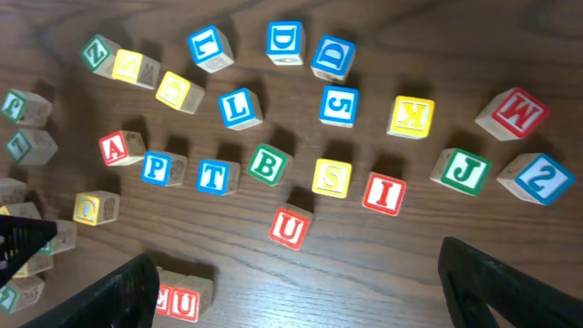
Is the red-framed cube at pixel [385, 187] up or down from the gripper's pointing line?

To aim directly at the red-framed cube at pixel [385, 187], the end effector must shift, in its own frame, down.

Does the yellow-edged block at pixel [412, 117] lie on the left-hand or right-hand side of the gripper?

For the yellow-edged block at pixel [412, 117], it's right.

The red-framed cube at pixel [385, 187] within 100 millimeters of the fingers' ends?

No

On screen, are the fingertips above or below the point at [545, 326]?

The fingertips appear above the point at [545, 326] in the frame.

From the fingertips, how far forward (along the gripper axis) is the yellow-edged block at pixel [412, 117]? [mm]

The yellow-edged block at pixel [412, 117] is 163 millimeters ahead.

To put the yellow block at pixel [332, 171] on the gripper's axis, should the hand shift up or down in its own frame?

For pointing at the yellow block at pixel [332, 171], the required vertical shift in the gripper frame is down.

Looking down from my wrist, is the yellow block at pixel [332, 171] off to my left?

No

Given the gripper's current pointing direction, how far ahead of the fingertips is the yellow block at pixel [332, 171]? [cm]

Around 15.7 centimeters to go.

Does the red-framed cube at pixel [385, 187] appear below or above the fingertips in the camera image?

In the camera image, the red-framed cube at pixel [385, 187] is above the fingertips.

